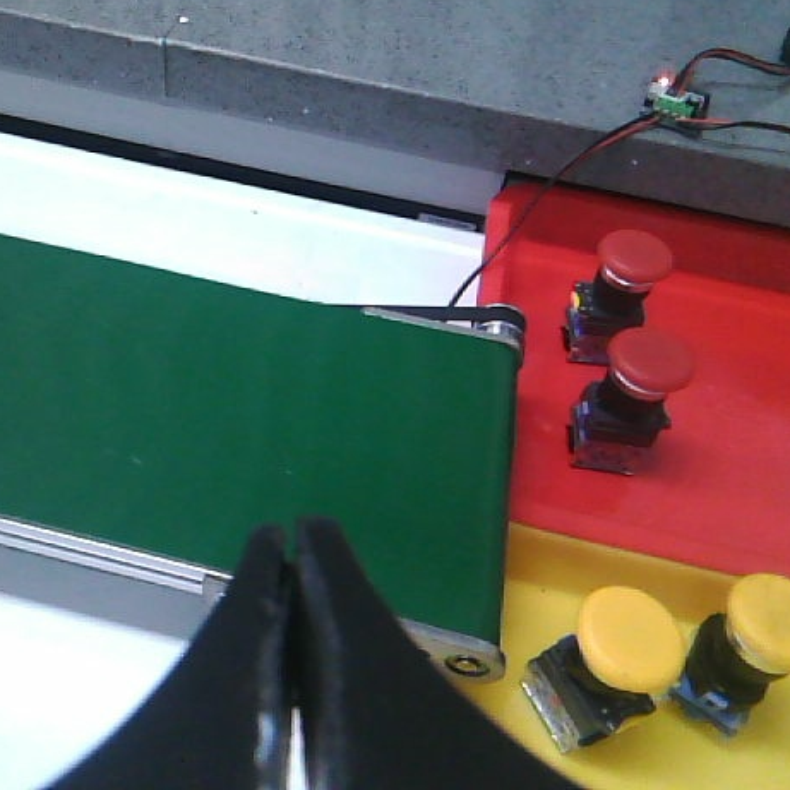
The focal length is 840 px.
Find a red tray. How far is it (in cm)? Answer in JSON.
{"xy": [739, 494], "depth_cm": 42.9}
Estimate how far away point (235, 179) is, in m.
0.576
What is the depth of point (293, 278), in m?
0.518
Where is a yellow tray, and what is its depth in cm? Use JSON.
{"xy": [789, 748], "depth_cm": 35.1}
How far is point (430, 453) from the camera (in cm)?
35.3
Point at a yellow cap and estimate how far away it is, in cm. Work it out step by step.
Pixel: (628, 636)
Edge pixels: (578, 640), (682, 640)
Apparent span = 682 - 578 = 104 px
Physical span ≈ 3.6 cm
Depth = focal length * physical span / apparent span = 840 * 3.6 / 104 = 29.1 cm
